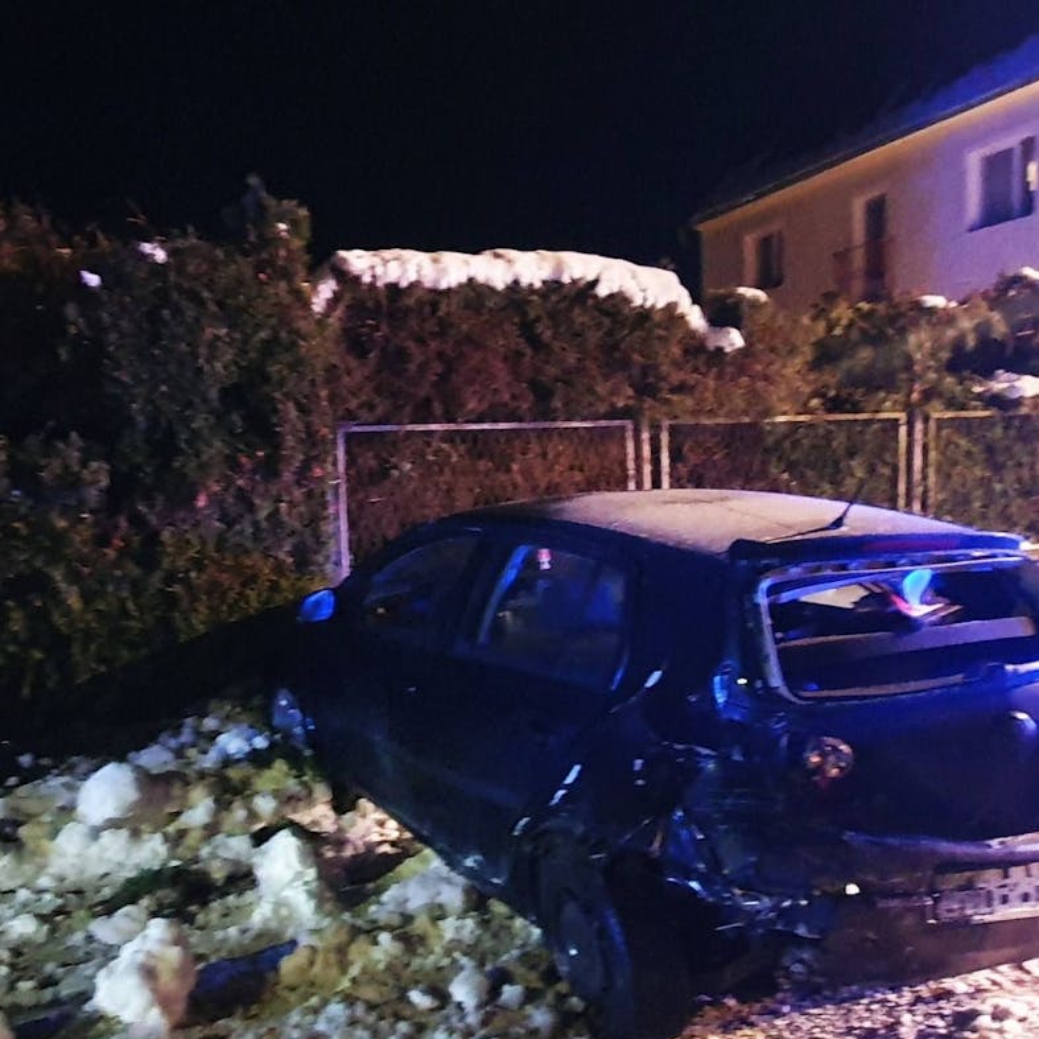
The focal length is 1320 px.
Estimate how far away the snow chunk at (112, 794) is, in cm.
569.5
